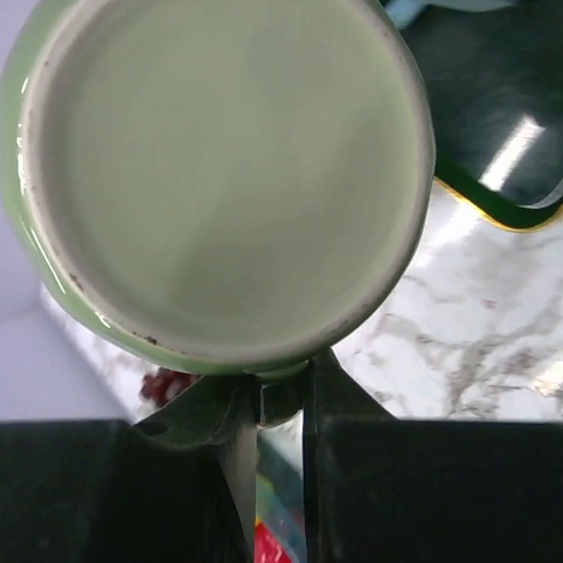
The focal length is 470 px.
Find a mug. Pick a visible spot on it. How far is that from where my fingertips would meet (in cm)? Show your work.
Where the fingertips would meet: pixel (284, 339), depth ~ 14.9 cm
Mug: pixel (219, 154), depth ~ 9.6 cm
Ahead = object depth - fingertip depth = 9.6 - 14.9 = -5.3 cm
Right of the fingertips ~ -1.1 cm
Down from the fingertips ~ -4.5 cm
Distance = sqrt(ahead**2 + right**2 + down**2) = sqrt((-5.3)**2 + (-1.1)**2 + (-4.5)**2) = 7.0 cm
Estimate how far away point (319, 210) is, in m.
0.10
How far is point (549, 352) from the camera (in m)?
0.33
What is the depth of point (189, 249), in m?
0.10
